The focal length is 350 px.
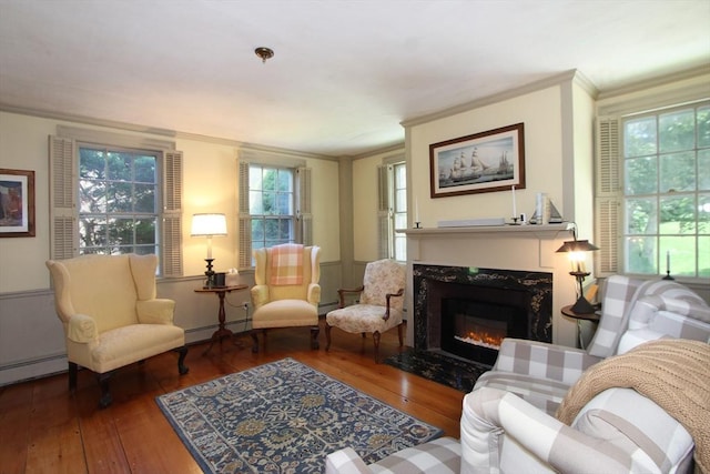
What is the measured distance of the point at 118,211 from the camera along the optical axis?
3752mm

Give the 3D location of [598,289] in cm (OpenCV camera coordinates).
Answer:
(205, 44, 298)

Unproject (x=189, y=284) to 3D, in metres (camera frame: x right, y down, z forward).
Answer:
(-1.92, 0.55, 4.10)

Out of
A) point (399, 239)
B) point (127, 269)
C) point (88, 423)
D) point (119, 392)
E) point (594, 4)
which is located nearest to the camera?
point (594, 4)

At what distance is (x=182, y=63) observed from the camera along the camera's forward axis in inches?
95.3

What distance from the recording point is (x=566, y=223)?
2.62 meters

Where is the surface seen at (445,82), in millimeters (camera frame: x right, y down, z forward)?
(723, -1232, 2828)

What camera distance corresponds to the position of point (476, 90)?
299 centimetres

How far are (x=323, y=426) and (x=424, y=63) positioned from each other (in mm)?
2556

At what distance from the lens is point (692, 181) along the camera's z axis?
270 cm

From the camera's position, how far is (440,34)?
2139 millimetres

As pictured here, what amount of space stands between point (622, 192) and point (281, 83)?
116 inches

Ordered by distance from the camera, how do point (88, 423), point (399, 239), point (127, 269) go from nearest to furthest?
point (88, 423) < point (127, 269) < point (399, 239)

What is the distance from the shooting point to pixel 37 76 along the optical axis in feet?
8.43

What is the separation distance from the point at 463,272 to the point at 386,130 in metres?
1.88

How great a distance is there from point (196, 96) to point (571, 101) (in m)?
3.00

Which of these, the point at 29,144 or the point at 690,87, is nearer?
the point at 690,87

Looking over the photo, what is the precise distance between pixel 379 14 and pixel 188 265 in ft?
11.1

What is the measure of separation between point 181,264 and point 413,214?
267cm

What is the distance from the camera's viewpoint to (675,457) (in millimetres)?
662

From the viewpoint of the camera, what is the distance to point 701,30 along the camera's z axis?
214 centimetres

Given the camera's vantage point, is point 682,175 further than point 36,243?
No
